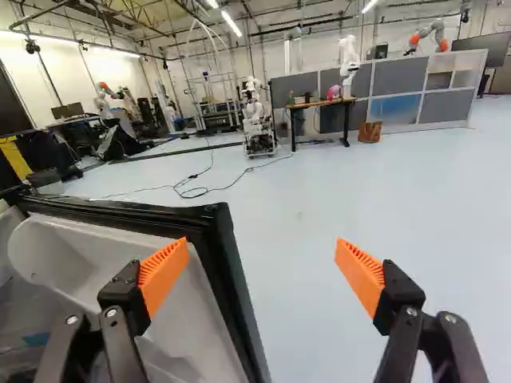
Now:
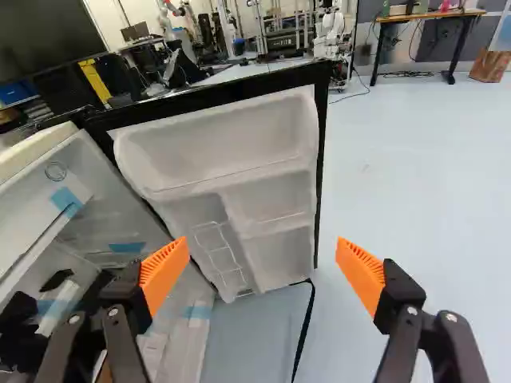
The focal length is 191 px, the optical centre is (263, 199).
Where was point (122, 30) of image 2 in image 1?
[53, 109]
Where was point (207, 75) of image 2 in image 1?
[148, 147]
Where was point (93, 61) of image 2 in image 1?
[14, 137]
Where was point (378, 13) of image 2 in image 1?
[287, 102]
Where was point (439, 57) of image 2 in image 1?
[335, 128]
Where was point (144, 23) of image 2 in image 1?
[78, 103]
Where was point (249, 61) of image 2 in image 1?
[189, 135]
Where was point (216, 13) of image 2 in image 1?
[156, 98]
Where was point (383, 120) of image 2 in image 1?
[306, 176]
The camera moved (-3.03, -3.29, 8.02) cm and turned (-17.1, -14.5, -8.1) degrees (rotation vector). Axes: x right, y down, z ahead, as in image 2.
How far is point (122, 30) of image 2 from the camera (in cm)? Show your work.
Match in image 1: (53, 109)
Lens distortion: too large to triangulate
Estimated depth ≈ 493.3 cm
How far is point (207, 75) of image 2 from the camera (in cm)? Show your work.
Match in image 1: (148, 147)
Lens distortion: small
With the camera's turn undone = (148, 147) rotated by (17.1, 14.5, 8.1) degrees = (208, 75)
Shift in x = 208 − 207 = 1 px, too small to triangulate
Estimated depth ≈ 488.6 cm
